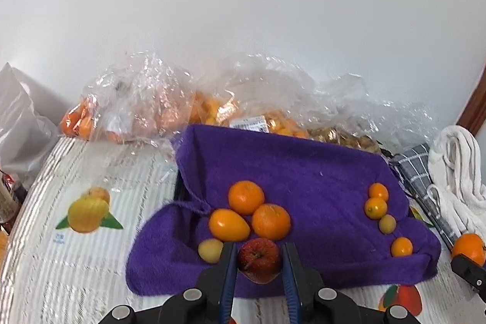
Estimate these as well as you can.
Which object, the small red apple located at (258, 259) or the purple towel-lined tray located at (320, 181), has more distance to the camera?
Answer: the purple towel-lined tray
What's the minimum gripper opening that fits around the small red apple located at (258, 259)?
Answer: 0.9 inches
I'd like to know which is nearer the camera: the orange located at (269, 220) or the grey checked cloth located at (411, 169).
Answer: the orange
